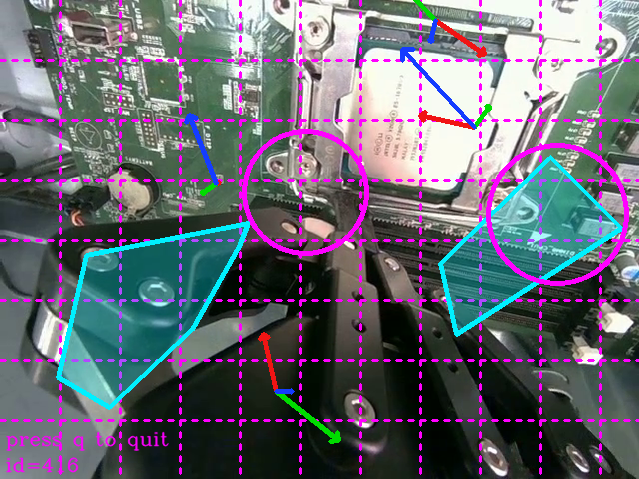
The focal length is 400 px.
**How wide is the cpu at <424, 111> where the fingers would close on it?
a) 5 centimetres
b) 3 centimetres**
a

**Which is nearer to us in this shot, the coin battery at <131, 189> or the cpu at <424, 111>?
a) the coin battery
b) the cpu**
b

